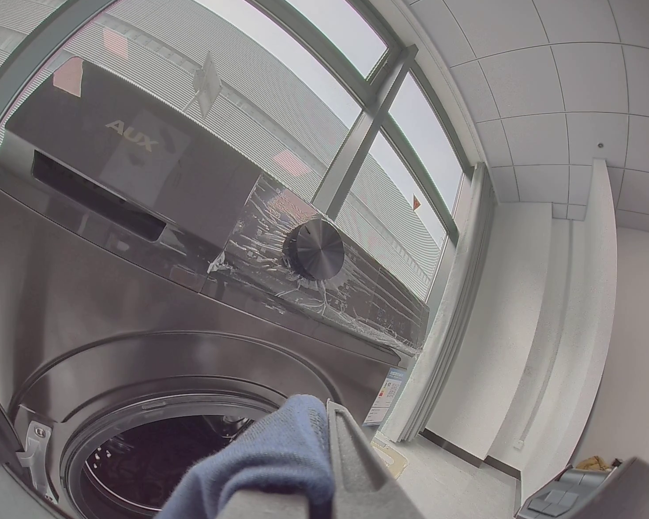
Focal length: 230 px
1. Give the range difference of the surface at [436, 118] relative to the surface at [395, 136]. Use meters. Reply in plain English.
The difference in camera distance, the surface at [436, 118] minus the surface at [395, 136], is 0.38 m.
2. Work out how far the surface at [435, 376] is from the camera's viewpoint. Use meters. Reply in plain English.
The camera sees the surface at [435, 376] at a depth of 1.75 m.
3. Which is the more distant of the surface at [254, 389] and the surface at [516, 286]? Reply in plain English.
Of the surface at [254, 389] and the surface at [516, 286], the camera is farther from the surface at [516, 286].
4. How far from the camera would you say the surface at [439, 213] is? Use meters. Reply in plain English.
The surface at [439, 213] is at a depth of 1.94 m.
